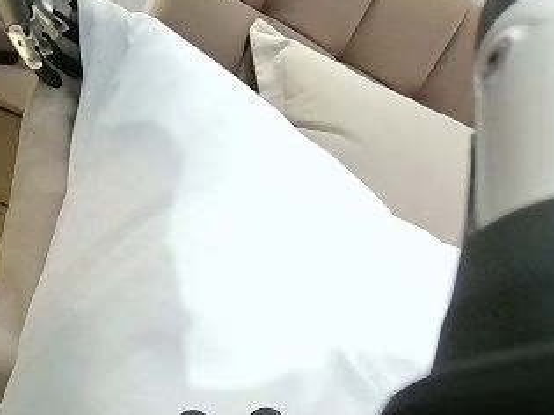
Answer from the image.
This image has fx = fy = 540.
The depth of pixel (466, 65) is 1180 millimetres.
The camera sees pixel (422, 27) at a depth of 1141 millimetres.
From the lens, pixel (407, 174) is about 931 millimetres away.
A straight line from pixel (9, 113) to pixel (407, 174) would be 613 millimetres long.
